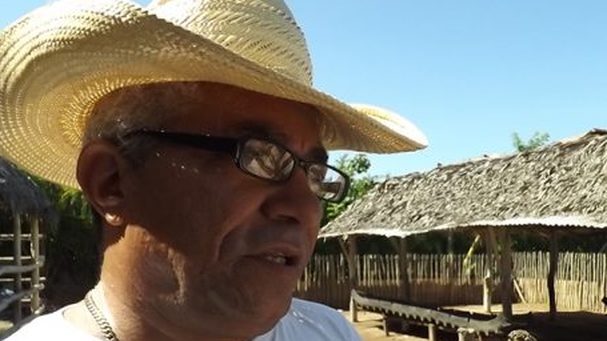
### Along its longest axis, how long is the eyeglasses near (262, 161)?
16.2 cm

